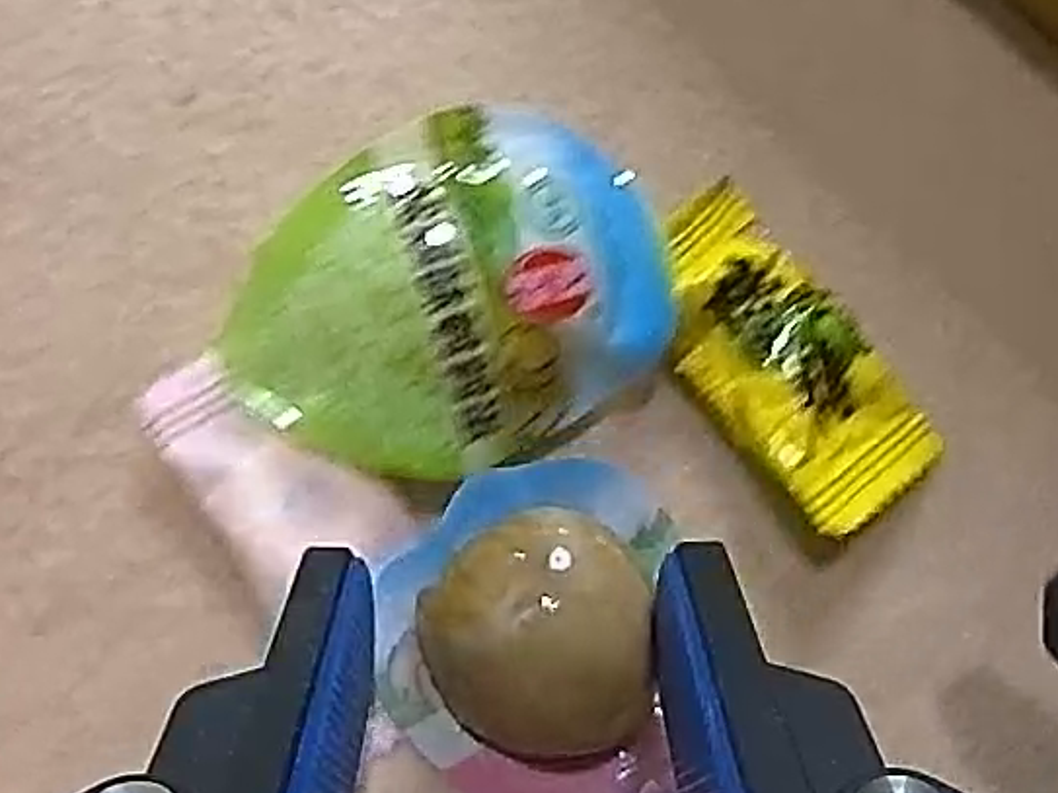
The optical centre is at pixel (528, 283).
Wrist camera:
Query: Provide the 3D position vector of the yellow candy packet in the camera's frame, axes x forward, y right, z up, in m.
Result: 0.146, 0.033, -0.011
